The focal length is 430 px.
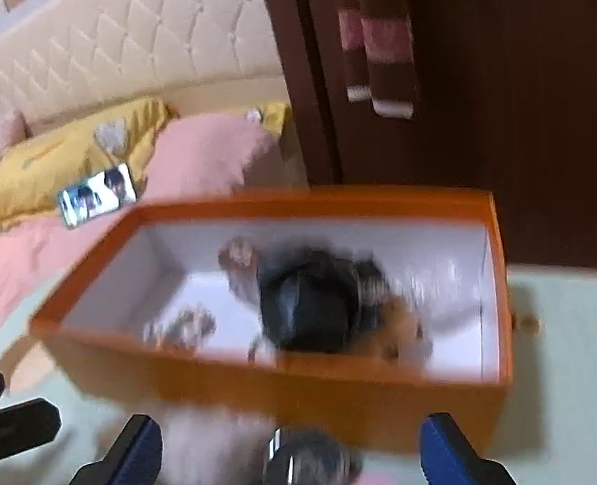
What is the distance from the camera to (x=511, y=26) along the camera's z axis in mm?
585

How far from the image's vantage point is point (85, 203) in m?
0.717

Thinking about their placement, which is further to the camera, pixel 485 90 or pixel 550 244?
pixel 550 244

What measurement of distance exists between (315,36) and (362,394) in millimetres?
752

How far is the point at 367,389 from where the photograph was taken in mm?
143

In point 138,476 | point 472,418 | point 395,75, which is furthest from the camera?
point 395,75

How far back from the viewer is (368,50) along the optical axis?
2.049 ft

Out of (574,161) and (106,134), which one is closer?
(574,161)

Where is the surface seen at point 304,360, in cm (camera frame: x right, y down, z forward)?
(0.2, 4.4, 15.6)

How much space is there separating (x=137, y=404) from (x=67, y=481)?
63 millimetres

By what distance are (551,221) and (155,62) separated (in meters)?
0.921

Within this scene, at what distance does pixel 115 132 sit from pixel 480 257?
2.519ft

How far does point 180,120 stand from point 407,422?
0.868 meters

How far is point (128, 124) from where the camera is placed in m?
0.830

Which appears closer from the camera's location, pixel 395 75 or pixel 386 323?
pixel 386 323

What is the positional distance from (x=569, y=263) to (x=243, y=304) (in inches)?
31.33

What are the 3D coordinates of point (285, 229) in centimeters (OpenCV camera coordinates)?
(-0.8, -0.8, 27.5)

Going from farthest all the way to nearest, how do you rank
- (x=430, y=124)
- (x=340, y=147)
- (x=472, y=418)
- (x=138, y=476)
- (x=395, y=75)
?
(x=340, y=147), (x=430, y=124), (x=395, y=75), (x=472, y=418), (x=138, y=476)

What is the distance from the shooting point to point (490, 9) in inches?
22.97

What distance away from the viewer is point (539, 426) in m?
0.172

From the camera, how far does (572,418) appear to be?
171mm

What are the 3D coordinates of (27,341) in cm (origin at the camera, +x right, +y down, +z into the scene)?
(-23.5, 7.8, 31.3)

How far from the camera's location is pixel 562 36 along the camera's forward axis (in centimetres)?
55.4
